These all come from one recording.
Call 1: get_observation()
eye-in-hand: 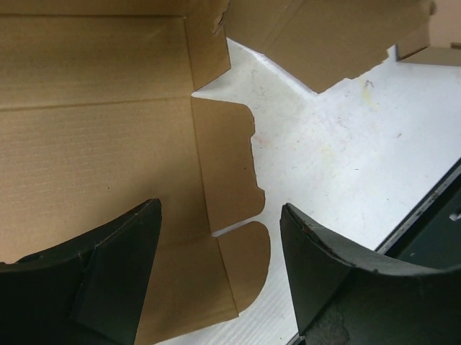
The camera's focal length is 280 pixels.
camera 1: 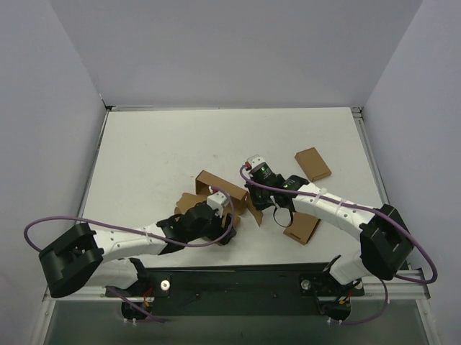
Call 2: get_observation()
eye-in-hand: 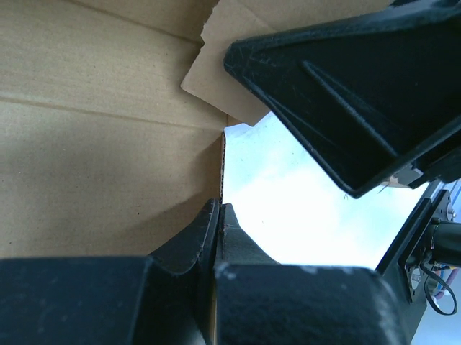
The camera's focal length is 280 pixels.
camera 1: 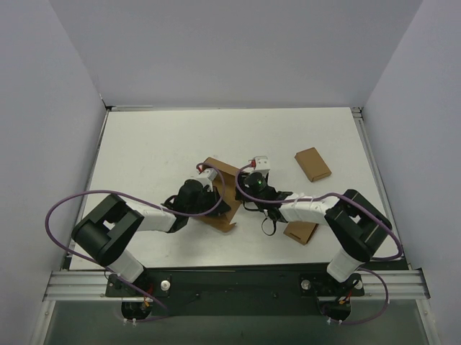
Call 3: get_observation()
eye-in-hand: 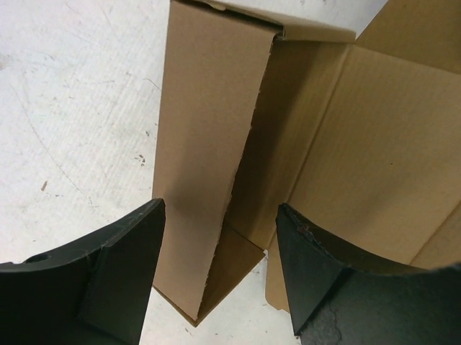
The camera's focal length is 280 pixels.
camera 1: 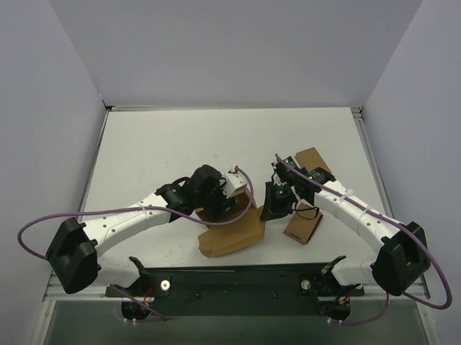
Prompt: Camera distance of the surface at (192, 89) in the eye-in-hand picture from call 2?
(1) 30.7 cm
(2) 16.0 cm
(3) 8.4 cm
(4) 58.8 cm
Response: 2

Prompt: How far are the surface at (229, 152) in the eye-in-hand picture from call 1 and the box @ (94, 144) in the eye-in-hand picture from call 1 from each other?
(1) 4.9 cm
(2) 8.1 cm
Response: 2

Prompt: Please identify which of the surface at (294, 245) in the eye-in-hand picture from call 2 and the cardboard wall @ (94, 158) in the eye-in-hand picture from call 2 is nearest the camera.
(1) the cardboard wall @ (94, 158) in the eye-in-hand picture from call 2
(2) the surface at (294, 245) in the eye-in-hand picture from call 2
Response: 1

